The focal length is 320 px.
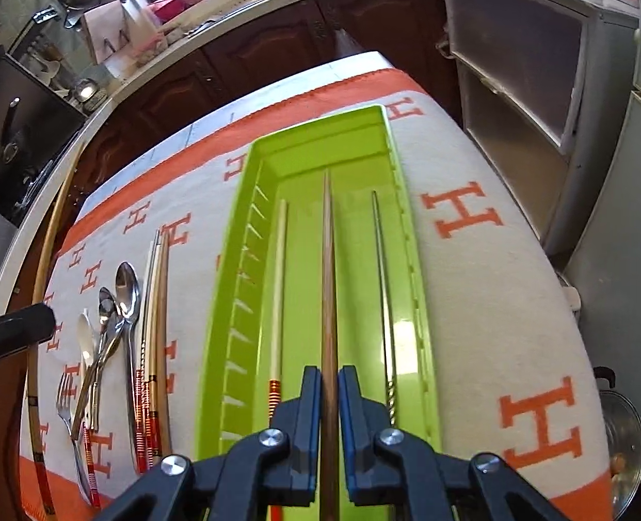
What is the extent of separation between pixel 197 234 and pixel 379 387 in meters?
0.23

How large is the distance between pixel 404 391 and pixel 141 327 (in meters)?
0.23

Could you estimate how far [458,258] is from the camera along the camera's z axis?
185 millimetres

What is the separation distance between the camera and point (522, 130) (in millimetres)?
626

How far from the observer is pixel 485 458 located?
61mm

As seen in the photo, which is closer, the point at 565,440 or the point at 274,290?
the point at 565,440

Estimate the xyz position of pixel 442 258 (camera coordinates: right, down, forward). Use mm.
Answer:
(77, -2, 189)

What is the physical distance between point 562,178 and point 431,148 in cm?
49.7

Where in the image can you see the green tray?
(243, 298)

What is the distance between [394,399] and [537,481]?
93mm

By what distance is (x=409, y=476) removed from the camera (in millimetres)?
58

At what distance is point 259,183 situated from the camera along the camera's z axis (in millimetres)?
252

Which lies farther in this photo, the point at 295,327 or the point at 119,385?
the point at 119,385

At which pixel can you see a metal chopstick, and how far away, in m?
(382,288), 0.187 m

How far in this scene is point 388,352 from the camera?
16.4cm

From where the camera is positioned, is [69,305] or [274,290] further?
[69,305]

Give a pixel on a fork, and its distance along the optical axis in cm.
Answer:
[67,401], 25.1 cm

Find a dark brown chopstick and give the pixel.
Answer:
(327, 267)

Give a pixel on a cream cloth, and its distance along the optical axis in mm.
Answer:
(481, 267), 176 mm

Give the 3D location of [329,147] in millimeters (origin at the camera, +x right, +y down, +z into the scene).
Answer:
(7, -97, 259)

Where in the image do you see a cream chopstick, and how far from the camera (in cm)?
(278, 288), 21.3 cm

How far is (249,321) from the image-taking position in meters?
0.20

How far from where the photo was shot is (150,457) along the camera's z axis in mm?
177
